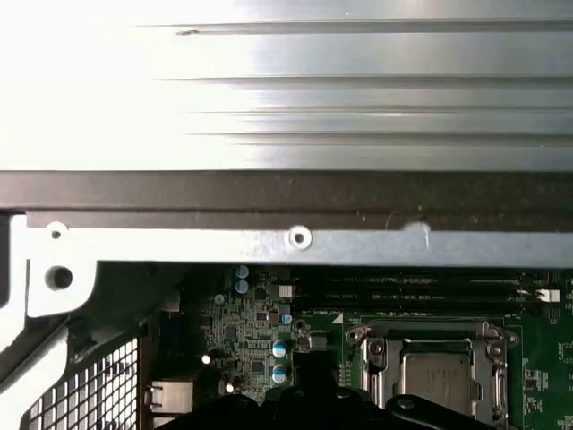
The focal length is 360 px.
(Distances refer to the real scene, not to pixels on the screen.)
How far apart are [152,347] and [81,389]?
0.062 m

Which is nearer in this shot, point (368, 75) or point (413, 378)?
point (413, 378)

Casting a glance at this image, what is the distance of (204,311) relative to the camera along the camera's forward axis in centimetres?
21.9

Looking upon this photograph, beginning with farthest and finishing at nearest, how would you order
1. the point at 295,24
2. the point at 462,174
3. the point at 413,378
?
the point at 295,24
the point at 413,378
the point at 462,174

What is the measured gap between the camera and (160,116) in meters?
0.260

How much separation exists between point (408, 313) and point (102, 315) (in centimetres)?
16.9

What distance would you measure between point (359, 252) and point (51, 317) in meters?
0.074

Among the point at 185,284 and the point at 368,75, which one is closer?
the point at 185,284

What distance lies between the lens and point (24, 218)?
7.5 cm

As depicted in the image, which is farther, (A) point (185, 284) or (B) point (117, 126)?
(B) point (117, 126)

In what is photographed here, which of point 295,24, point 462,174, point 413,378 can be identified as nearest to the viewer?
point 462,174

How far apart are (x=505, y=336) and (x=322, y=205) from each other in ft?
0.653

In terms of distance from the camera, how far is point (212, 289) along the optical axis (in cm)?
22.0

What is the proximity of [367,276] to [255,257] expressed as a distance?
0.155 meters

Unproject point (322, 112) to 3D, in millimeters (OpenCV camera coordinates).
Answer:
(26, -78, 256)

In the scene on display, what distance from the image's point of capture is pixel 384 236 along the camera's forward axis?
0.228 ft

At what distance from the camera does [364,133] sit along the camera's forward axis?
25.6 cm

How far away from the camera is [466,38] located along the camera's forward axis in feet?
0.796

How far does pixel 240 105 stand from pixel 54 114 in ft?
0.451

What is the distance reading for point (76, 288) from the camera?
7.4cm

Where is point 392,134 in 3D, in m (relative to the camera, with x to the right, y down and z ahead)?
(0.077, -0.061, 0.255)

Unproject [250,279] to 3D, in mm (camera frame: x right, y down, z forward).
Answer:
(-22, 37, 218)

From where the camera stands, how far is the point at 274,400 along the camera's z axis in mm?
105
